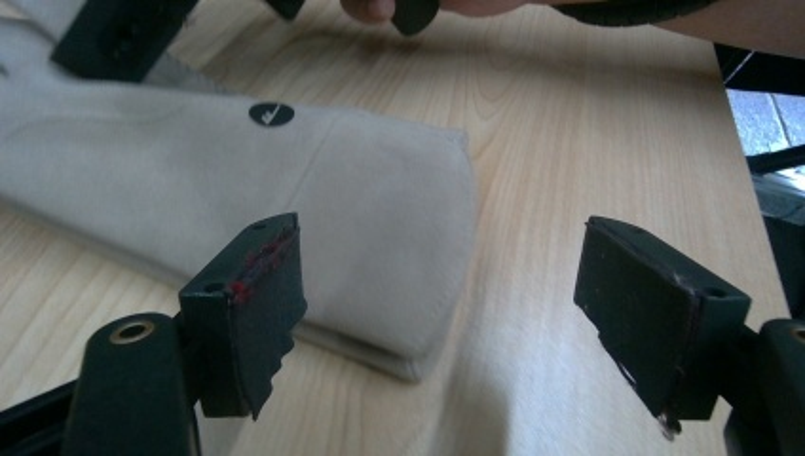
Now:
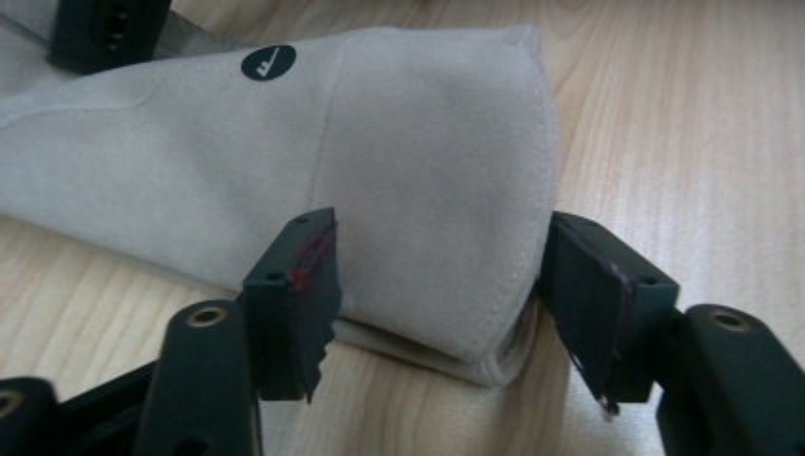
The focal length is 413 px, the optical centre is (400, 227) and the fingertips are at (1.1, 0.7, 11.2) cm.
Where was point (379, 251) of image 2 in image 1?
[337, 265]
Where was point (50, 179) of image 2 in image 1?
[57, 173]
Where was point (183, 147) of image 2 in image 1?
[183, 163]
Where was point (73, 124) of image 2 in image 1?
[84, 128]
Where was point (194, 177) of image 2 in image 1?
[188, 188]
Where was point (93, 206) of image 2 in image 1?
[94, 200]
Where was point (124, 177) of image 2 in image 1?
[125, 180]
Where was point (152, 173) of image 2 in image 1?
[151, 180]
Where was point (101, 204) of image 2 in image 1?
[101, 199]
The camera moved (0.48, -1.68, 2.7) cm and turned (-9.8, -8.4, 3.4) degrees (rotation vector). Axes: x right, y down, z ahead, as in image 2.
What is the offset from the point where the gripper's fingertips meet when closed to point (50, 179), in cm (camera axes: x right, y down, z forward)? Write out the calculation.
Match in image 1: (57, 173)
Lens distortion: small
Without the rotation = (57, 173) rotated by (9.8, 8.4, -3.4) degrees = (136, 126)
Parallax in x = 136 - 50 = 86 px
Pixels from centre = 136 - 400 = -264 px
Depth = (focal length * move right - pixels from centre * move ahead) / parallax = (413 * 0.48 - (-264) * 2.7) / 86 = (198.24 - (-712.8)) / 86 = 911.04 / 86 = 10.6 cm
Right of the camera = (x - centre x) * depth / focal length = (50 - 400) * 10.6 / 413 = -9.0 cm
Down from the camera = (y - centre y) * depth / focal length = (179 - 227) * 10.6 / 413 = -1.2 cm
From the fingertips = (right, down, depth) - fingertips = (-9.0, -1.2, 10.6) - (1.1, 0.7, 11.2) = (-10.1, -1.9, -0.6) cm
Between the fingers? no
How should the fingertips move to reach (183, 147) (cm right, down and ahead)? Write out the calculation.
Match in image 1: (183, 163)
Lens distortion: small
Without the rotation = (183, 163) rotated by (9.8, 8.4, -3.4) degrees = (243, 106)
Parallax in x = 243 - 183 = 60 px
Pixels from centre = 243 - 400 = -157 px
Depth = (focal length * move right - pixels from centre * move ahead) / parallax = (413 * 0.48 - (-157) * 2.7) / 60 = (198.24 - (-423.9)) / 60 = 622.14 / 60 = 10.4 cm
Right of the camera = (x - centre x) * depth / focal length = (183 - 400) * 10.4 / 413 = -5.5 cm
Down from the camera = (y - centre y) * depth / focal length = (147 - 227) * 10.4 / 413 = -2.0 cm
From the fingertips = (right, down, depth) - fingertips = (-5.5, -2.0, 10.4) - (1.1, 0.7, 11.2) = (-6.6, -2.7, -0.8) cm
Between the fingers? no
